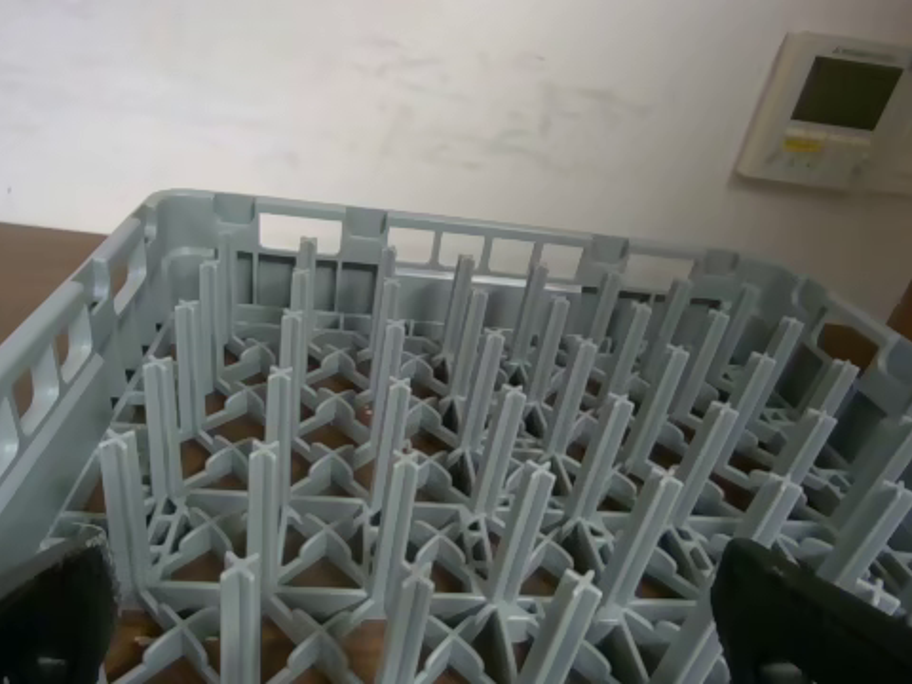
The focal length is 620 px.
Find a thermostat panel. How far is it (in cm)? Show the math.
Position in the image: (850, 111)
Endpoints: (821, 186), (844, 38)
Size in pixels = √((844 - 821)² + (186 - 38)²) = 150 px
True size ≈ 13.2 cm
Depth = focal length · true size / size in pixels = 620 · 13.2 / 150 = 54.6 cm
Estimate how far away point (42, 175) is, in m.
0.577
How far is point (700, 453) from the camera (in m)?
0.330
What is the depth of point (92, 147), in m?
0.566
